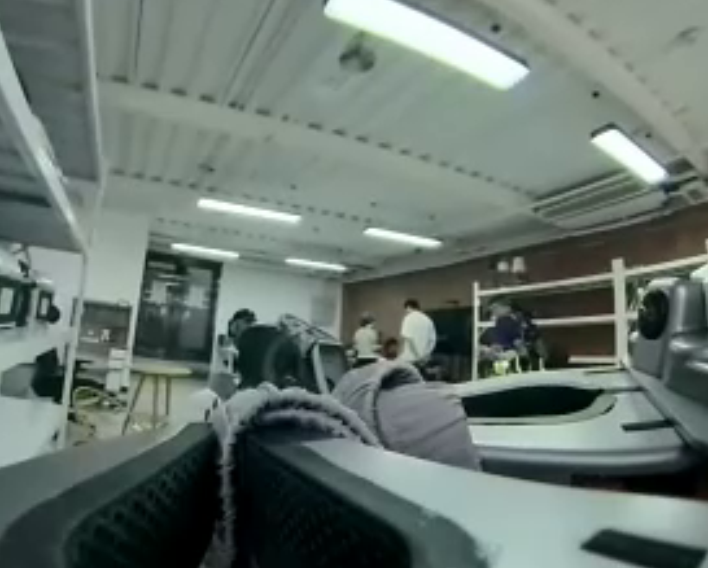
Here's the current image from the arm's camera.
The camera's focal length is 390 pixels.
range to pixel (558, 206): 15 ft
pixel (102, 294) camera depth: 15 ft
pixel (89, 130) range from camera: 4 ft
farthest of pixel (341, 136) and pixel (130, 14): pixel (341, 136)
depth to pixel (475, 193): 14 ft
spatial distance pixel (475, 193) to pixel (558, 206): 3 ft
